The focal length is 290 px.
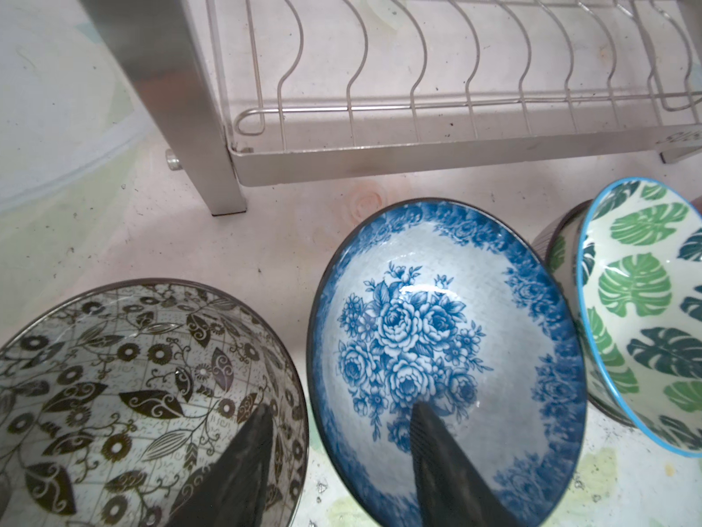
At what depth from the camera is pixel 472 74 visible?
0.227m

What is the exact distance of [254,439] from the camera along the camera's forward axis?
0.251 ft

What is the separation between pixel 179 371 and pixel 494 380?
16.0 centimetres

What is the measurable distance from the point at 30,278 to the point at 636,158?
0.443m

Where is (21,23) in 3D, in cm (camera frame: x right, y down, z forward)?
(-19.8, -13.5, 16.7)

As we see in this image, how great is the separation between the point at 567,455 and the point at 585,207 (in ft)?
0.341

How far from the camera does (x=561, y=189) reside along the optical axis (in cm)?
23.8

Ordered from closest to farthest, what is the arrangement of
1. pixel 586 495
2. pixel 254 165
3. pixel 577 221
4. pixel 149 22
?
pixel 149 22 < pixel 254 165 < pixel 577 221 < pixel 586 495

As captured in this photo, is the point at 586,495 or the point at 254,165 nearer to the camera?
the point at 254,165

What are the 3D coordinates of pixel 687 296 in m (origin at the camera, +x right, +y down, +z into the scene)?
(0.196, 0.018, 0.178)

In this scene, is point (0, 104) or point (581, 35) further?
point (581, 35)

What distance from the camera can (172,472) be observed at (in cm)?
14.3

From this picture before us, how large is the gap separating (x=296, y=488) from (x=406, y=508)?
4.1cm

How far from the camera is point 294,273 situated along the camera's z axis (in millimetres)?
182

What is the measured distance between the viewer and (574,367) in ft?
0.427

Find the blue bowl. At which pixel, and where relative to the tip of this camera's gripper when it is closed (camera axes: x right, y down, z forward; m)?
(434, 328), offset (0.049, -0.015, 0.069)

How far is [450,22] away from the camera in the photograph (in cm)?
23.3

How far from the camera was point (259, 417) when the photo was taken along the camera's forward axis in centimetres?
8.5
